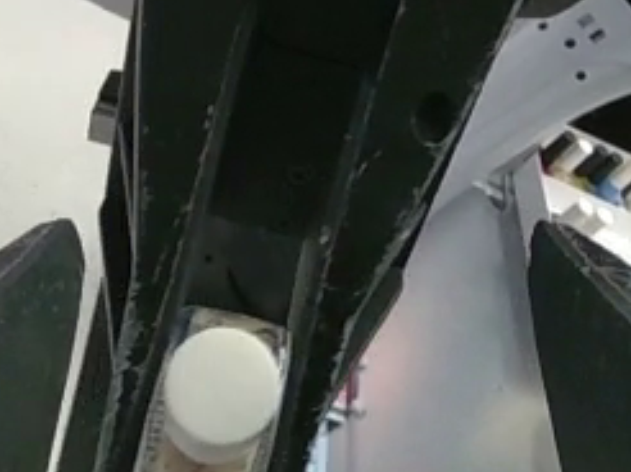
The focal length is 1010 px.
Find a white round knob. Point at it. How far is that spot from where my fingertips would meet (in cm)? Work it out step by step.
Where the fingertips would meet: pixel (302, 244), depth ≈ 14.9 cm
White round knob: pixel (224, 388), depth ≈ 13.6 cm
Ahead = object depth - fingertip depth = 13.6 - 14.9 = -1.3 cm
Right of the fingertips ≈ -1.0 cm
Down from the fingertips ≈ 1.8 cm
Straight-line distance = √(ahead² + right² + down²) = √((-1.3)² + (-1.0)² + 1.8²) = 2.4 cm
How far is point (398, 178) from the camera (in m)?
0.176
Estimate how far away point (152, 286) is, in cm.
17.1
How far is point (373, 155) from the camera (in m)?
0.176
